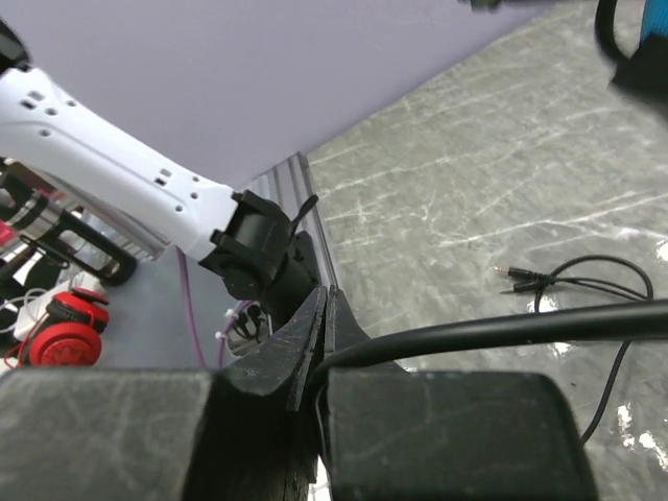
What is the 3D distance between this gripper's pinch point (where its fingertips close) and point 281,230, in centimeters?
26.9

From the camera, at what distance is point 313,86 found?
0.621m

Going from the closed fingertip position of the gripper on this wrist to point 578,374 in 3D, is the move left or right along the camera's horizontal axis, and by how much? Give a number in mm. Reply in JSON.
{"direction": "right", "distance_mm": 186}

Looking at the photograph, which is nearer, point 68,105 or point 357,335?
point 357,335

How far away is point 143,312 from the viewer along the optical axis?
0.639m

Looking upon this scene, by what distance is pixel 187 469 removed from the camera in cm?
3.0

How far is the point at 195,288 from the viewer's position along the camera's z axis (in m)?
0.615

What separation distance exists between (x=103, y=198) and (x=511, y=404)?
1.264 ft

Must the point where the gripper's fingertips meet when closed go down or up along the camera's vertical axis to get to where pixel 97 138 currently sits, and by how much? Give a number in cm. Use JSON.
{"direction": "up", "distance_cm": 10.7}

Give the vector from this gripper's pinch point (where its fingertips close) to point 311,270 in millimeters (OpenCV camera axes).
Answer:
(-32, 9, 352)

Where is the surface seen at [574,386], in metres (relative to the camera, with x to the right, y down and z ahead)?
(0.175, 0.104, 0.305)

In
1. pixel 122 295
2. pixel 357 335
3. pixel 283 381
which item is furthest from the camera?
pixel 122 295

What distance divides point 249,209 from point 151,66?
1.036ft

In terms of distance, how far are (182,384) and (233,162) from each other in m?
0.688

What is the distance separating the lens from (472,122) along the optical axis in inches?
20.99

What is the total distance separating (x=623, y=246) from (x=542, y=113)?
0.210m

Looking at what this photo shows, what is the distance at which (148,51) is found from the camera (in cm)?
54.2

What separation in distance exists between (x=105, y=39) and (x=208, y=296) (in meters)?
0.363

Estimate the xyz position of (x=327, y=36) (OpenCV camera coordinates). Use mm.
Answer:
(-21, -300, 576)

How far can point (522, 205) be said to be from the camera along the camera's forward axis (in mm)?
422

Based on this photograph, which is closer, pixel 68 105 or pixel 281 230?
pixel 68 105

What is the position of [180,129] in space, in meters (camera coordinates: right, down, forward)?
(-0.248, -0.182, 0.625)

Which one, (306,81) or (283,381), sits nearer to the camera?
(283,381)

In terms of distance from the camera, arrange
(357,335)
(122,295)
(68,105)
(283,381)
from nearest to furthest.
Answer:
(283,381) → (357,335) → (68,105) → (122,295)

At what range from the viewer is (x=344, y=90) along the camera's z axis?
0.635 m

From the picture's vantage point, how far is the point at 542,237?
1.277ft

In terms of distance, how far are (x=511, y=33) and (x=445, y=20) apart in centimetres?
10.5
